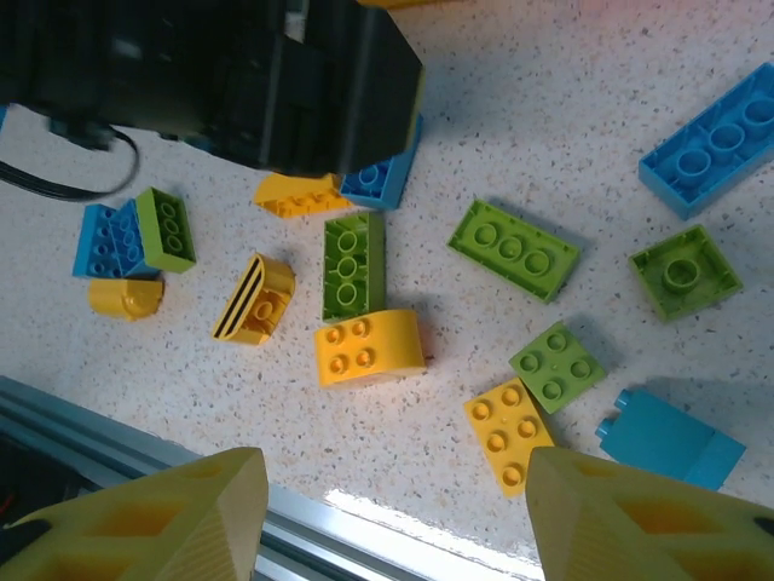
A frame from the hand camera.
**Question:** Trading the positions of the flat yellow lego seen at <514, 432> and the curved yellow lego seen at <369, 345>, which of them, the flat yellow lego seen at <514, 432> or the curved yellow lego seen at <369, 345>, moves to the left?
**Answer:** the flat yellow lego

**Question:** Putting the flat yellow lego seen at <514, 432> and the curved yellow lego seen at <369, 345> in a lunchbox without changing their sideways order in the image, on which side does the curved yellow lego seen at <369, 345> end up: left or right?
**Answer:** left

